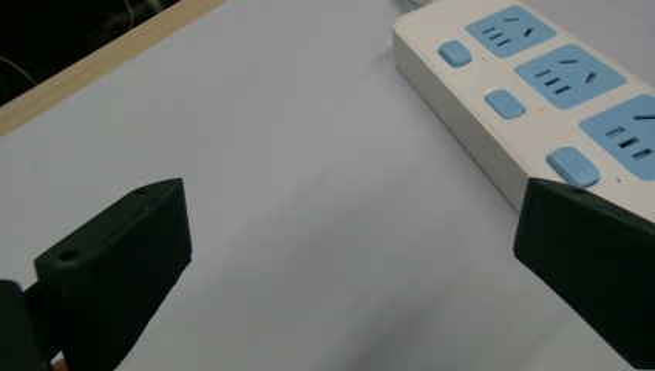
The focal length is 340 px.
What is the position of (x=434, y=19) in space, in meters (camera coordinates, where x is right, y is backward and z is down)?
(0.064, -0.198, -0.099)

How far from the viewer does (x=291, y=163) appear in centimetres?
20.3

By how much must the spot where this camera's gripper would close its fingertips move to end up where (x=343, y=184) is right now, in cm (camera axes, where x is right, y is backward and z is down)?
(-0.1, -7.4, -0.8)

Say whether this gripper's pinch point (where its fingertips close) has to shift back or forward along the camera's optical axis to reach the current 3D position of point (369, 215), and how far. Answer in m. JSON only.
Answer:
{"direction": "forward", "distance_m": 0.061}

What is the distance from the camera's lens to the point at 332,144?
0.669 feet

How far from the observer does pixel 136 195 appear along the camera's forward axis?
0.080 m

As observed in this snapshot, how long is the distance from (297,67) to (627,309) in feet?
0.747

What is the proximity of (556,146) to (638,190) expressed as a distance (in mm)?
32

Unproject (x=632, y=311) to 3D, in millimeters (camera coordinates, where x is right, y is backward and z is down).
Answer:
(60, -66, 25)

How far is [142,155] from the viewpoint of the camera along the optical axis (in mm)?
233

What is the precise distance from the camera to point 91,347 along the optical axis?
0.194ft

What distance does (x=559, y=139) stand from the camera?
0.142 metres

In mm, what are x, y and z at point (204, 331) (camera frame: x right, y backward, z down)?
(-59, -161, 70)

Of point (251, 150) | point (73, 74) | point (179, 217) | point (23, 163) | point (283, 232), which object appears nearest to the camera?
point (179, 217)

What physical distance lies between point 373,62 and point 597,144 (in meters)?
0.142

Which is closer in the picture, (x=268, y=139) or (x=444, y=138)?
(x=444, y=138)

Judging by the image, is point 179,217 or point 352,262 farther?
point 352,262

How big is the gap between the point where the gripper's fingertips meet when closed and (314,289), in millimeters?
66

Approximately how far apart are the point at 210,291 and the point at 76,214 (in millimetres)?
119

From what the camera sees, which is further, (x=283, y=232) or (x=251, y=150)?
(x=251, y=150)

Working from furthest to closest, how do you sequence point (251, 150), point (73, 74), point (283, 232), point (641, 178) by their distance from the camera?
point (73, 74), point (251, 150), point (283, 232), point (641, 178)

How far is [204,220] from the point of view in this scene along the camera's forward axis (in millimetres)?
194

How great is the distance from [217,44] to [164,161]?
12.0cm

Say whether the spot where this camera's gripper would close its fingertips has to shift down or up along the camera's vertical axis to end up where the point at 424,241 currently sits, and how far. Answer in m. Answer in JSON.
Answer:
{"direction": "down", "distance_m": 0.020}

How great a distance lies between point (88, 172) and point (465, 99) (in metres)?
0.248

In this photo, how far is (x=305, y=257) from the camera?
171 millimetres

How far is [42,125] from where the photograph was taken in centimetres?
27.2
